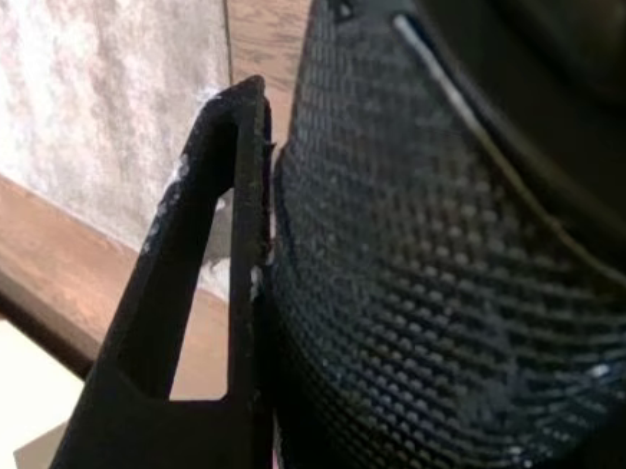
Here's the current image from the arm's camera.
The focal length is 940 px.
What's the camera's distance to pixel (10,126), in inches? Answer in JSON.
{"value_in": 106.7}

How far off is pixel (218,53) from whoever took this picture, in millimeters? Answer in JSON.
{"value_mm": 1923}

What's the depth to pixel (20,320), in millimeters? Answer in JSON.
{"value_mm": 3237}

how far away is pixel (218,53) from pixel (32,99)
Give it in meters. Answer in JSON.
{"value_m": 0.875}

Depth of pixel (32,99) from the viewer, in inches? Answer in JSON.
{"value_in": 101.0}

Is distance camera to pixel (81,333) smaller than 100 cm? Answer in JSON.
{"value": false}

